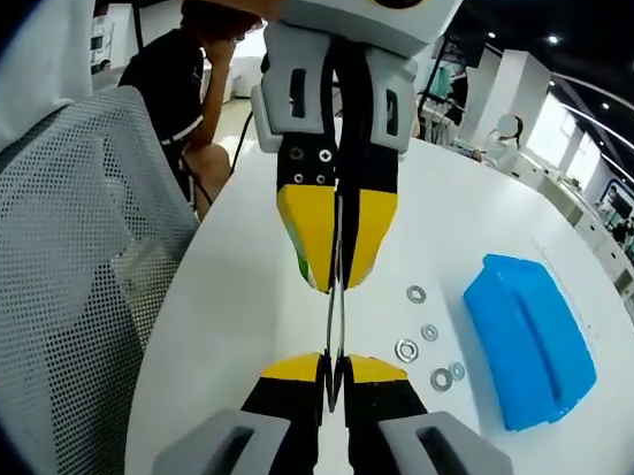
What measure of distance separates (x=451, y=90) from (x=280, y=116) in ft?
7.564

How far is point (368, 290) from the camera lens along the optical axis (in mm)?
202

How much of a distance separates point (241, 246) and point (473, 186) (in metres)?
0.527

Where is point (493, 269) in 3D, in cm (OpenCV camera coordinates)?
(15.5, 2.8, 17.3)

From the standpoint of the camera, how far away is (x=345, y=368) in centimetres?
9.9

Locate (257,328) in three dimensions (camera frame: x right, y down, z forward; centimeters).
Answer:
(-4.3, 6.3, 15.8)

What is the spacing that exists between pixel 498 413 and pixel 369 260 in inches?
7.12

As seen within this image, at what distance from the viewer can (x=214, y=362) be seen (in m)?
0.132

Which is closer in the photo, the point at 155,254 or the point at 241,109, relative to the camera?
the point at 155,254

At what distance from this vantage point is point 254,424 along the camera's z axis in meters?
0.050

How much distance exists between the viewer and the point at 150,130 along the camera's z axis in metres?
0.164

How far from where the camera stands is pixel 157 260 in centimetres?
19.4

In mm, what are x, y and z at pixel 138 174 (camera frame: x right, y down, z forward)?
(-158, -56, 167)

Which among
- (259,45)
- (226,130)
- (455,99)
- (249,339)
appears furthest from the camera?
(259,45)

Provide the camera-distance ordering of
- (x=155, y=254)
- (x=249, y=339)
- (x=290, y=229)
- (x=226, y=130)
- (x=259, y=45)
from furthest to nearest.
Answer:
(x=259, y=45), (x=226, y=130), (x=155, y=254), (x=249, y=339), (x=290, y=229)

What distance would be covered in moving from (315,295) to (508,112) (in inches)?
174.19

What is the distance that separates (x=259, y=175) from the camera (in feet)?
1.037

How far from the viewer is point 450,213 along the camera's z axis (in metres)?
0.345

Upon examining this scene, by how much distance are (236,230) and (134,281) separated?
0.370ft

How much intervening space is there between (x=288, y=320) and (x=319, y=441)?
8.8 cm

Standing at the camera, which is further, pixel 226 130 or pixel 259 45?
pixel 259 45

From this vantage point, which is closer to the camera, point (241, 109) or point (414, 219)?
point (414, 219)

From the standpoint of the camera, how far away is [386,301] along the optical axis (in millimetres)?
194
